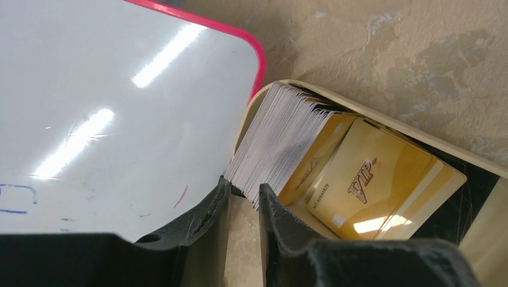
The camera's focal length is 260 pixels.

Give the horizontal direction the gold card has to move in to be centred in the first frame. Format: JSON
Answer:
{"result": "left"}
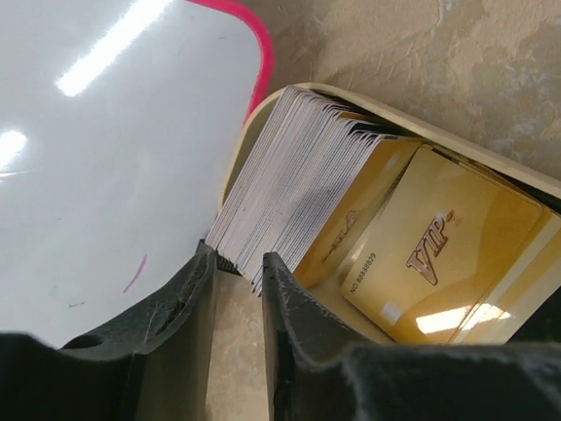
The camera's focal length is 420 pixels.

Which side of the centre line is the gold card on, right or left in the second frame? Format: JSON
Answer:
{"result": "right"}
